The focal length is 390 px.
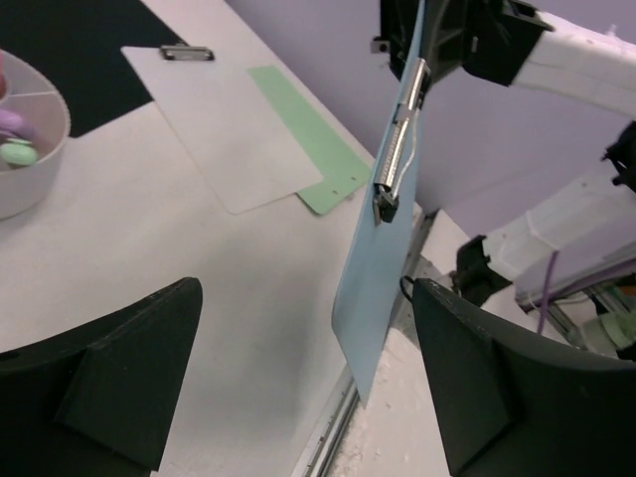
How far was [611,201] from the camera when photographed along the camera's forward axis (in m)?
0.439

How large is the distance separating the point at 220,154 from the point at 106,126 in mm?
154

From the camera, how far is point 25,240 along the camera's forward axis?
1.217 feet

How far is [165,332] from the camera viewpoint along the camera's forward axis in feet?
0.384

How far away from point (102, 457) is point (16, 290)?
0.347m

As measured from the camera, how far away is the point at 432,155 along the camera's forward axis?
84.3 centimetres

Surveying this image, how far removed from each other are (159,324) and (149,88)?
1.807 ft

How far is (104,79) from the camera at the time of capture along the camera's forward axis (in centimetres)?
52.1

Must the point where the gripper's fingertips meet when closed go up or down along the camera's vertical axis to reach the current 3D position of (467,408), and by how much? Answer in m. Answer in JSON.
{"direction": "down", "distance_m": 0.025}

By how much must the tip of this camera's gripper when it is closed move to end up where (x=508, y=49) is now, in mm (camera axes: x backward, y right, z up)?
(-186, 170, 186)

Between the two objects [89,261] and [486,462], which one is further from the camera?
[89,261]

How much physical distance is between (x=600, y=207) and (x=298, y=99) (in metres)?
0.560

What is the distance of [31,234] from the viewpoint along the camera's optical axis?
37.7cm

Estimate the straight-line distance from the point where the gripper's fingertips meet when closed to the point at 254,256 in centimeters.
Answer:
38.7

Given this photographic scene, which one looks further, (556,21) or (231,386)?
(231,386)

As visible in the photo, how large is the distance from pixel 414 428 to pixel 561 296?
0.542 meters

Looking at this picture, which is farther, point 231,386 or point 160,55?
point 160,55

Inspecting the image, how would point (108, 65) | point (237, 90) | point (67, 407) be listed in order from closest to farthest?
point (67, 407), point (108, 65), point (237, 90)

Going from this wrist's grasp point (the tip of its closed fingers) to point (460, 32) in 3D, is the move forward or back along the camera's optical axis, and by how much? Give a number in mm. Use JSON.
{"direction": "forward", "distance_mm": 125}

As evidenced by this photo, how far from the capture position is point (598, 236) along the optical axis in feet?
2.475

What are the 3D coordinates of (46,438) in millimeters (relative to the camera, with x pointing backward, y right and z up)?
(-68, -49, -35)

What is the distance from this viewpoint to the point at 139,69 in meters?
0.570

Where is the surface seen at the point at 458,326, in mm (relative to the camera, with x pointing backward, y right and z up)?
(-100, 36, -21)

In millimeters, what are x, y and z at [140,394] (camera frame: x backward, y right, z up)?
(-101, -47, -40)

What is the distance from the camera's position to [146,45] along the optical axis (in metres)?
0.602

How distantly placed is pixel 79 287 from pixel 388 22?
0.370 metres

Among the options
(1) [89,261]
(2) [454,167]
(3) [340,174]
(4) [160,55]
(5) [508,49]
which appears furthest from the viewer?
(2) [454,167]
